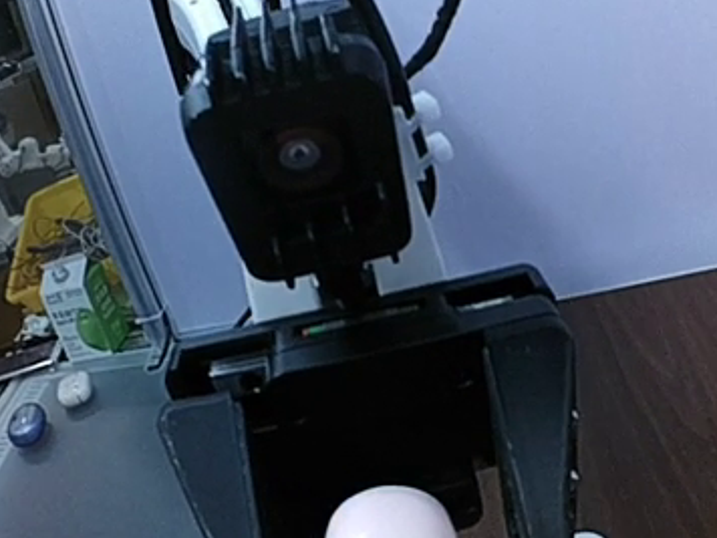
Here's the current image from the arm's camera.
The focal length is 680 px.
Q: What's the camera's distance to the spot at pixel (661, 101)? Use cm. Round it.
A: 69
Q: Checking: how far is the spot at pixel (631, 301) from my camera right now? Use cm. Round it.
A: 71
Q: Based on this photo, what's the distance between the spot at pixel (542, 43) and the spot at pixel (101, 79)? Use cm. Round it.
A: 47
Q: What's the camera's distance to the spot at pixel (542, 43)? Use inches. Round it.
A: 26
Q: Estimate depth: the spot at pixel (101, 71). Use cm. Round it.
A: 69
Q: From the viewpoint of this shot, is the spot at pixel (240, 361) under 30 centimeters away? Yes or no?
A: Yes.
